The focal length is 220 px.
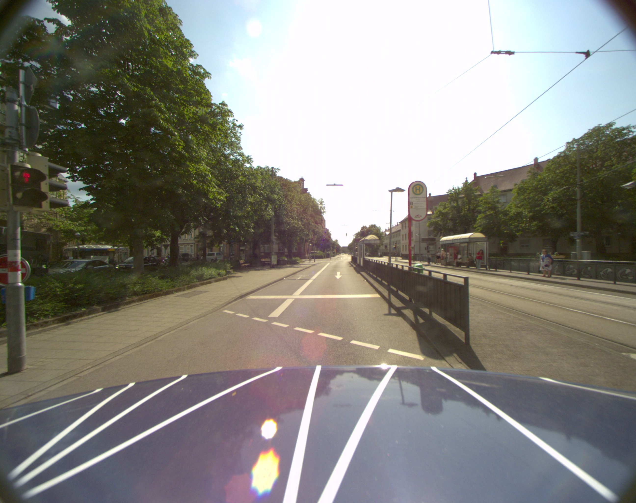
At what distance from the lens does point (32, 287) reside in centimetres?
527

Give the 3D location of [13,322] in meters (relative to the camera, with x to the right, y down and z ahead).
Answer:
(-4.19, 0.94, 3.05)

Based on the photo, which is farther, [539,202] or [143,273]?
[539,202]

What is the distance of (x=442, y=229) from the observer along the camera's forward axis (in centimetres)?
4585

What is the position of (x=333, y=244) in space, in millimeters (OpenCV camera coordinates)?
(4447, -2857, 69113)

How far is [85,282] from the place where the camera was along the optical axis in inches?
238

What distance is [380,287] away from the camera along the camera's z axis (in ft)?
31.1

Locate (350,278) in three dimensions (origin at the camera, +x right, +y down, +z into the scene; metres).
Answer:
(2.00, 1.56, 14.38)

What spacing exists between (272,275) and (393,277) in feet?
33.9

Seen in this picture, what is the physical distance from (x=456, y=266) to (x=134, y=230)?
2390 cm

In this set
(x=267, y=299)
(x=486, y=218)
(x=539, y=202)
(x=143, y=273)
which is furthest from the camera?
(x=486, y=218)

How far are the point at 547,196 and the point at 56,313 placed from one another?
4034 cm

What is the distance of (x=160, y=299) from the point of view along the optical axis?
771cm

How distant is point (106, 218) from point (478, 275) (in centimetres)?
2015

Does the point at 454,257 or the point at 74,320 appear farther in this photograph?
the point at 454,257

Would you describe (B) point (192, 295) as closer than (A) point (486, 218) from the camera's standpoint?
Yes

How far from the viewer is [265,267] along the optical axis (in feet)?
76.7

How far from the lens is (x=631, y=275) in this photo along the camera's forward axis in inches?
351

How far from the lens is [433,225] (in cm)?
4565

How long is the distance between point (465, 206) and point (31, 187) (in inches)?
2018

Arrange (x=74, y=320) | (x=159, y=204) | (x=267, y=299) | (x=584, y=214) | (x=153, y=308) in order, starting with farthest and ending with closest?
(x=584, y=214) > (x=159, y=204) > (x=267, y=299) > (x=153, y=308) > (x=74, y=320)

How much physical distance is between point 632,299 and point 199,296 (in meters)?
14.9

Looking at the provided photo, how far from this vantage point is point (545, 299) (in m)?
7.64
